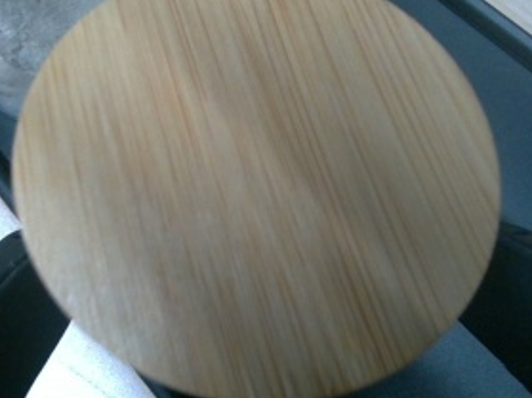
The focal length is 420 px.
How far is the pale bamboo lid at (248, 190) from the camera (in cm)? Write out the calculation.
Physical size ~ 6.6 cm
Endpoints: (14, 190), (500, 190)
Apparent size = 500 - 14 = 486 px
Distance = focal length * physical size / apparent size = 420 * 6.6 / 486 = 5.7 cm
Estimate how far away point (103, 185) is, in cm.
5.5
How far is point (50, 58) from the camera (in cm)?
6.1
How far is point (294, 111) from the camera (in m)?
0.060
